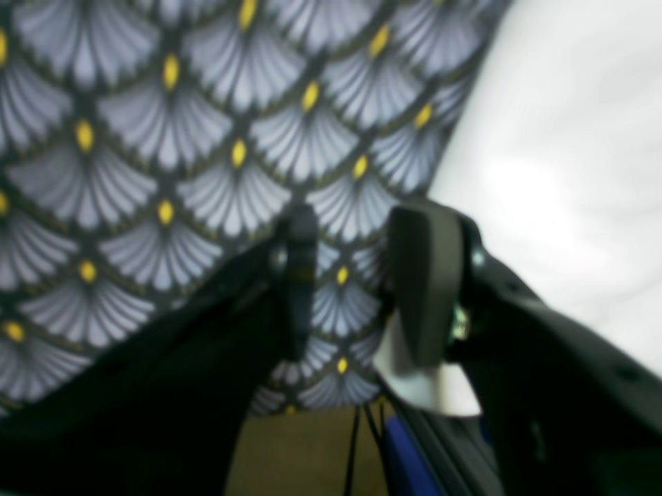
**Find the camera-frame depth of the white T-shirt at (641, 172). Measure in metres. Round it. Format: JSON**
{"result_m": 0.13}

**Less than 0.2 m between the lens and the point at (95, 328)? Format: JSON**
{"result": true}

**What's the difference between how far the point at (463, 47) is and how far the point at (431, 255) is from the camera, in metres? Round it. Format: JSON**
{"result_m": 0.03}

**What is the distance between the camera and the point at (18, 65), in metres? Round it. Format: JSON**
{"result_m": 0.10}

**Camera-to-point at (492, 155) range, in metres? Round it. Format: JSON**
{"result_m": 0.12}

